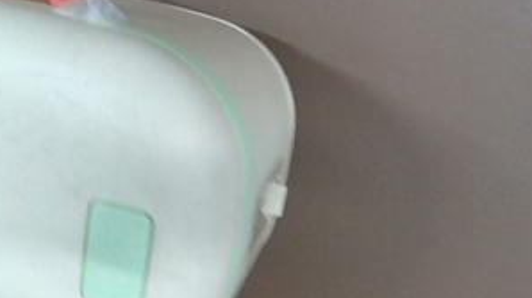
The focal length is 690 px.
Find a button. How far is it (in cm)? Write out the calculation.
Pixel: (120, 231)
Opposite edges: (84, 252), (148, 261)
Apparent size = √((148 − 84)² + (261 − 252)²) = 65 px
Real size ≈ 2.5 cm
Distance = focal length × real size ÷ apparent size = 690 × 2.5 ÷ 65 = 26.5 cm
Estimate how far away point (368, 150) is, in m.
0.422
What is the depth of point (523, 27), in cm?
38.3
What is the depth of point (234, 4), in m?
0.413
